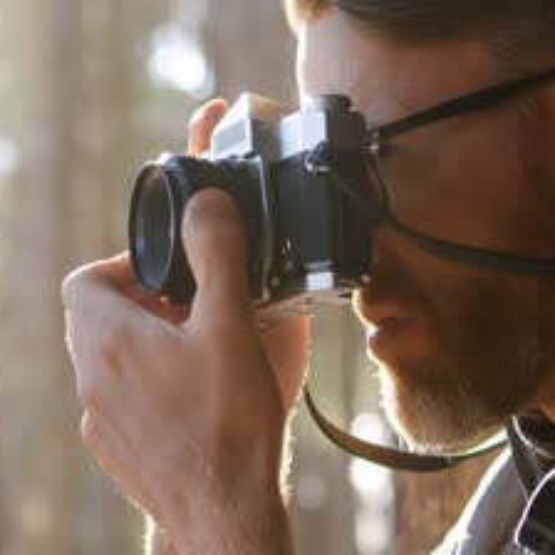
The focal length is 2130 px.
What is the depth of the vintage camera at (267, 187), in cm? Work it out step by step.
Opposite edges: (127, 223), (369, 225)
Actual span ≈ 24.1 cm
Apparent span = √((369 - 127)² + (225 - 223)²) = 242 px
Distance from the camera = focal length × actual span / apparent span = 2130 × 24.1 / 242 = 212.1 cm
